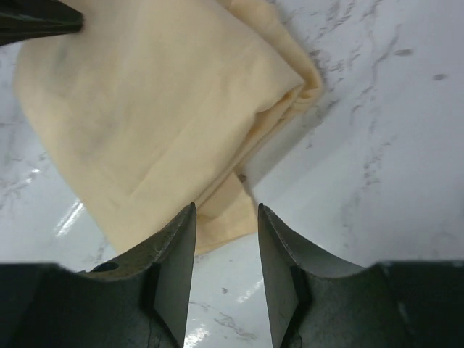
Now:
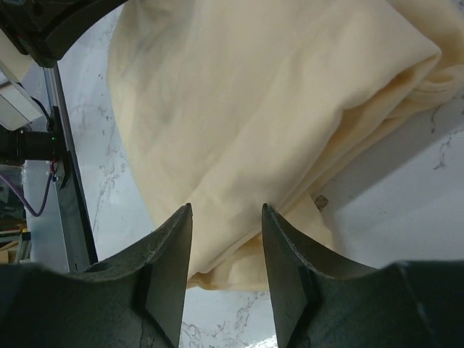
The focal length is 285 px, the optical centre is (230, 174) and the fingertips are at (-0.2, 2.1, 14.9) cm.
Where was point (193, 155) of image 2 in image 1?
[140, 154]
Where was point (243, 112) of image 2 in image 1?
[184, 118]
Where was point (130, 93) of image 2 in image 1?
[55, 102]
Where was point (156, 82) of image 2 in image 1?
[91, 92]
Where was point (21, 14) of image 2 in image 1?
out of view
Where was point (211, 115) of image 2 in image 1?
[155, 121]
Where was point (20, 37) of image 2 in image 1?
out of view
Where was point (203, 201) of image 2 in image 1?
[150, 189]
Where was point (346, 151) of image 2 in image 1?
[259, 140]
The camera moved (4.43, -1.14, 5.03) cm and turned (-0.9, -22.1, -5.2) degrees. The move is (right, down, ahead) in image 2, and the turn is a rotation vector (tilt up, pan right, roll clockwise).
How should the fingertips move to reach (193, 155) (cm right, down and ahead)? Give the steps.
Match in image 1: (140, 154)
Lens distortion: small
Without the rotation = (140, 154) rotated by (0.9, 22.1, 5.2) degrees = (255, 148)
Parallax in x = 255 - 193 = 62 px
Pixels from centre = 255 - 230 = 25 px
Depth = (focal length × move right - pixels from centre × move ahead) / parallax = (285 × 4.43 - 25 × 5.03) / 62 = (1262.55 - 125.75) / 62 = 1136.8 / 62 = 18.3 cm
Right of the camera = (x - centre x) × depth / focal length = (193 - 230) × 18.3 / 285 = -2.4 cm
Down from the camera = (y - centre y) × depth / focal length = (155 - 174) × 18.3 / 285 = -1.2 cm
Offset = (right, down, depth) - fingertips = (-2.4, -1.2, 18.3) - (-0.2, 2.1, 14.9) = (-2.2, -3.3, 3.4) cm
Would the fingertips close on that exact spot? no
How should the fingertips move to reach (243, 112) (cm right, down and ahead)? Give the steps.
Match in image 1: (184, 118)
Lens distortion: small
Without the rotation = (184, 118) rotated by (0.9, 22.1, 5.2) degrees = (301, 113)
Parallax in x = 301 - 243 = 58 px
Pixels from centre = 301 - 230 = 71 px
Depth = (focal length × move right - pixels from centre × move ahead) / parallax = (285 × 4.43 - 71 × 5.03) / 58 = (1262.55 - 357.13) / 58 = 905.42 / 58 = 15.6 cm
Right of the camera = (x - centre x) × depth / focal length = (243 - 230) × 15.6 / 285 = 0.7 cm
Down from the camera = (y - centre y) × depth / focal length = (112 - 174) × 15.6 / 285 = -3.4 cm
Offset = (right, down, depth) - fingertips = (0.7, -3.4, 15.6) - (-0.2, 2.1, 14.9) = (0.9, -5.5, 0.7) cm
Would the fingertips close on that exact spot? no
